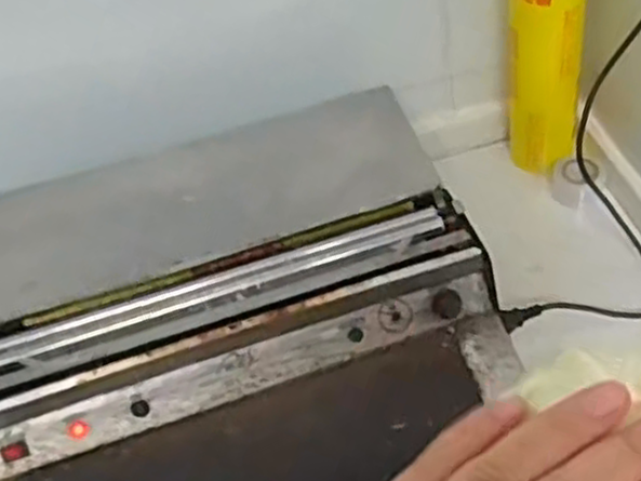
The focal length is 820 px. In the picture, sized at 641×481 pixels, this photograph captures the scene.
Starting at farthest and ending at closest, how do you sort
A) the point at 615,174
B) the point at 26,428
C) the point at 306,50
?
the point at 306,50 → the point at 615,174 → the point at 26,428

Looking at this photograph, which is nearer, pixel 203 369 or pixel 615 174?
pixel 203 369

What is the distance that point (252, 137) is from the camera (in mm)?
887

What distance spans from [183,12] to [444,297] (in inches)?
18.11

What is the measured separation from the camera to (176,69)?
102.5 cm

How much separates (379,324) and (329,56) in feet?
1.346

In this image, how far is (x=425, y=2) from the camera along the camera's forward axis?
0.962 metres

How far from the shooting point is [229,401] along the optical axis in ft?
2.449

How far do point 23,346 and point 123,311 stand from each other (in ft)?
0.288

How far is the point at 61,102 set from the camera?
1.019 metres

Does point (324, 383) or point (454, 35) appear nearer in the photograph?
point (324, 383)

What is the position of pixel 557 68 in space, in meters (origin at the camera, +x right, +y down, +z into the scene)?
(0.266, -0.194, 0.901)

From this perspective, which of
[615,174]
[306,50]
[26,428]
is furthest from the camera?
[306,50]

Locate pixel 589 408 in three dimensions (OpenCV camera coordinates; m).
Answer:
(0.081, 0.051, 0.236)

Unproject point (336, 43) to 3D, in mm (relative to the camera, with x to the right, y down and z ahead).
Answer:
(24, -237, 1018)

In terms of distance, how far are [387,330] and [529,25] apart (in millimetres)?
374

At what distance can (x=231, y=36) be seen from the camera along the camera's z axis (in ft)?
3.321

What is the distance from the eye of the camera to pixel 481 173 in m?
1.036

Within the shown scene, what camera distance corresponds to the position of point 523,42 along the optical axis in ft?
2.931

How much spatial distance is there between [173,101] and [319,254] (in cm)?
37.3

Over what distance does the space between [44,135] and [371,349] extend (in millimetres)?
511

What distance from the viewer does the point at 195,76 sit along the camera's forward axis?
3.405ft

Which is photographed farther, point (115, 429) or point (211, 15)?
point (211, 15)
